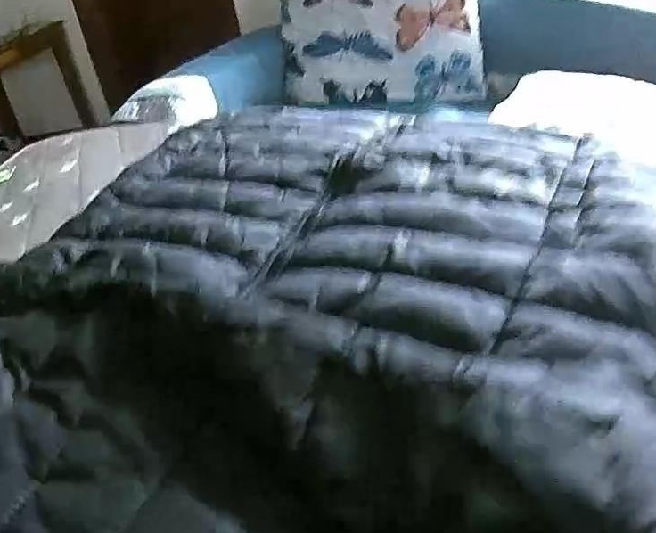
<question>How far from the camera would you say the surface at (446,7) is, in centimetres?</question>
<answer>The distance from the camera to the surface at (446,7) is 140.9 centimetres.</answer>
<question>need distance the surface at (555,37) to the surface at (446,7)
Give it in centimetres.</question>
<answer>The segment joining the surface at (555,37) and the surface at (446,7) has a length of 30.7 centimetres.</answer>
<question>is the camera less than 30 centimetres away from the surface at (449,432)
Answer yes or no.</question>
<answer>Yes.</answer>
